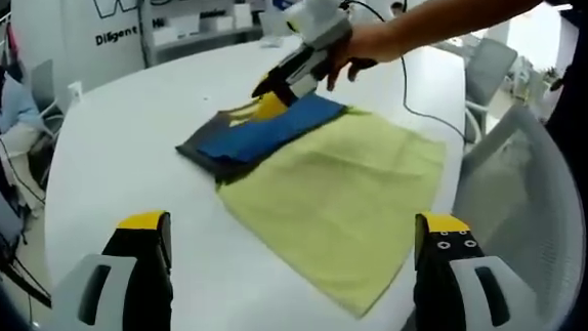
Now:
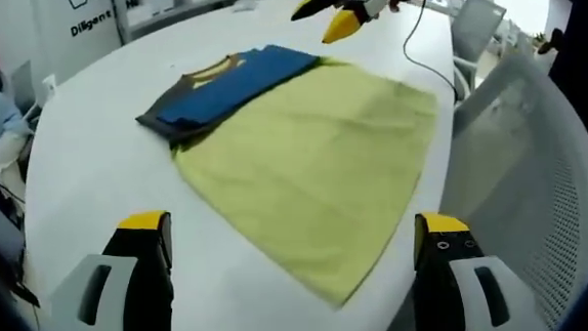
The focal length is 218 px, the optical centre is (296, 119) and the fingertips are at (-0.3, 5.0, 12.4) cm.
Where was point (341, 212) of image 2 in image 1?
[362, 242]
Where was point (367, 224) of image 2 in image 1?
[383, 252]
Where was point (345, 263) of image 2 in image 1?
[365, 282]
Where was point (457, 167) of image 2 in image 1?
[460, 209]
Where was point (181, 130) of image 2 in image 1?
[225, 166]
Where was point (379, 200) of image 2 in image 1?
[394, 233]
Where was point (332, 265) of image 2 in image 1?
[354, 284]
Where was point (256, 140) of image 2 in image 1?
[294, 181]
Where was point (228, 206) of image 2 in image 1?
[269, 235]
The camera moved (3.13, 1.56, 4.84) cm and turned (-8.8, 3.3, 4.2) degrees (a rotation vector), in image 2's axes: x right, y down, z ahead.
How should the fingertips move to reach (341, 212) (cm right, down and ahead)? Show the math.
Same point in image 1: (362, 242)
Lens distortion: too large to triangulate
Depth ~ 18.9 cm
Right of the camera ~ 4.3 cm
Down from the camera ~ 8.8 cm
Offset = (right, down, depth) - fingertips = (4.3, 8.8, 18.9) - (-0.3, 5.0, 12.4) = (4.6, 3.8, 6.5) cm
Between the fingers? no
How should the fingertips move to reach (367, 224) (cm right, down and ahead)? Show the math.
Same point in image 1: (383, 252)
Lens distortion: too large to triangulate
Depth ~ 17.7 cm
Right of the camera ~ 6.6 cm
Down from the camera ~ 9.7 cm
Offset = (right, down, depth) - fingertips = (6.6, 9.7, 17.7) - (-0.3, 5.0, 12.4) = (6.9, 4.7, 5.3) cm
Between the fingers? no
